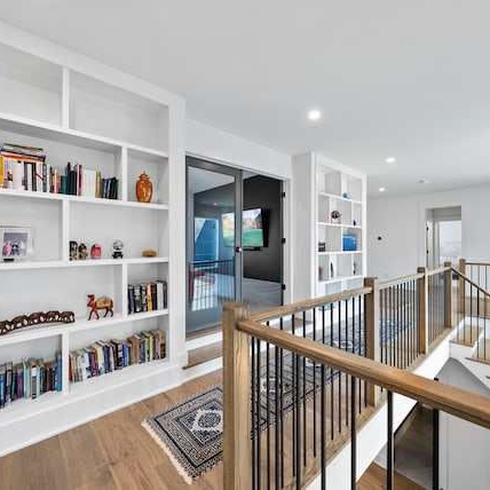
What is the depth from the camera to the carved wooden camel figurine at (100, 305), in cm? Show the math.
Edges: (86, 305), (113, 305)
Physical span across the view ≈ 22.1 cm
Span in the image = 113 - 86 = 27 px
Focal length ≈ 280 px
Distance from the camera = focal length × physical span / span in the image = 280 × 22.1 / 27 = 229.2 cm
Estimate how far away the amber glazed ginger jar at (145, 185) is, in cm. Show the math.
Edges: (144, 172), (144, 203)
Physical span across the view ≈ 26.8 cm
Span in the image = 203 - 172 = 31 px
Distance from the camera = focal length × physical span / span in the image = 280 × 26.8 / 31 = 242.1 cm
